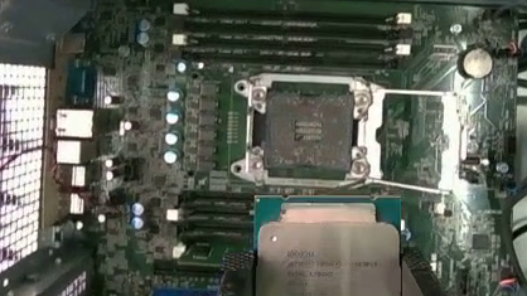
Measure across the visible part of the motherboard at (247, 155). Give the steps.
Real size ≈ 28.5 cm
Endpoints: (97, 155), (513, 155)
Size in pixels = 513 - 97 = 416 px
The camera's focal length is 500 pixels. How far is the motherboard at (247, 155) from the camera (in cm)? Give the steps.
Distance = focal length · real size / size in pixels = 500 · 28.5 / 416 = 34.3 cm
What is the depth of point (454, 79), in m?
0.346
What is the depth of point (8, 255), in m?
0.270
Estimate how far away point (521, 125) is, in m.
0.359
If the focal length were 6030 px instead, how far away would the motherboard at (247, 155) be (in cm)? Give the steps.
Distance = focal length · real size / size in pixels = 6030 · 28.5 / 416 = 413.1 cm
